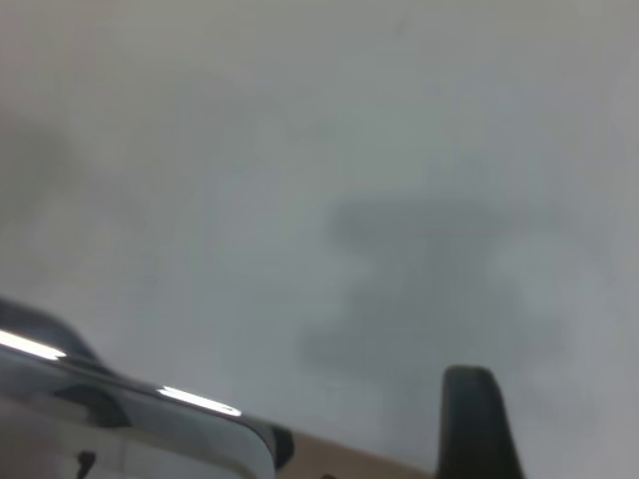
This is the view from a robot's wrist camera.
Question: In three-dimensional space, how far apart are point (87, 138) and point (419, 96)? [metres] Tell me briefly.
Answer: Around 0.206 meters.

Question: From where this photo was taken, how far away is point (419, 96)? [metres] Tell me briefly.
Answer: 0.476 meters from the camera.

Question: Roughly how far is point (353, 150) from point (498, 246) in the actual scene? [metres] Tell me briefly.
Answer: They're about 0.109 meters apart.

Question: I want to know how far point (61, 398) is from the camera. [metres] Tell me briefly.
Answer: Looks like 0.477 meters.

Question: Depth estimate for point (353, 150), please. [metres] Tell me briefly.
Answer: Looks like 0.476 meters.

Question: How far from the camera would you say point (498, 246) is? [metres] Tell me briefly.
Answer: Depth: 0.480 meters.

Question: Please report the distance between the lens and point (571, 439). [metres] Tell me briefly.
Answer: 0.483 meters.

Question: Where along the depth axis is point (87, 138), counting from the camera? [metres] Tell me briefly.
Answer: I'd estimate 0.473 meters.

